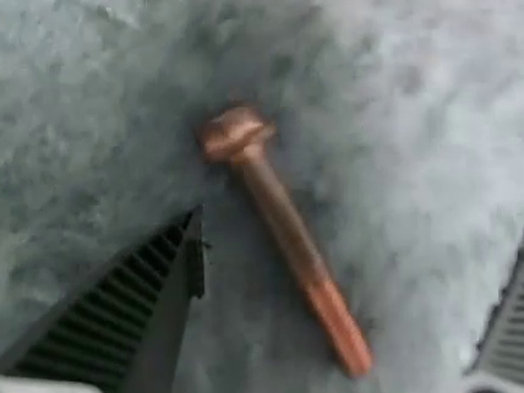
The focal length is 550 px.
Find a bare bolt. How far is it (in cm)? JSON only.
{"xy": [283, 238], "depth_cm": 13.8}
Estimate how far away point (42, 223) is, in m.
0.131
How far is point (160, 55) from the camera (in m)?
0.143
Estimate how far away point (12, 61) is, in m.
0.134
